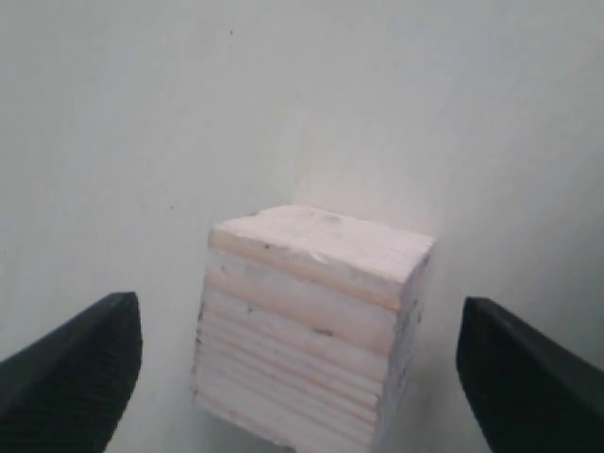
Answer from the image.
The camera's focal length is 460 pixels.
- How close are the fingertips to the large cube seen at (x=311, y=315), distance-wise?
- 1.7 cm.
